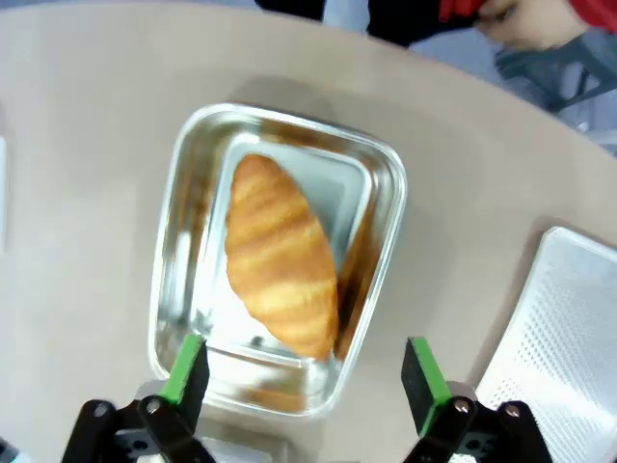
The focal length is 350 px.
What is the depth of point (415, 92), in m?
0.216
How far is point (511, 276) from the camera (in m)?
0.247
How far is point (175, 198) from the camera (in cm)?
18.7
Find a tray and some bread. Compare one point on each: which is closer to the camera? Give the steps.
Tray: at (350, 176), depth ≈ 22.6 cm
Bread: at (281, 274), depth ≈ 19.8 cm
Compare the depths: 19.8 < 22.6
Answer: bread
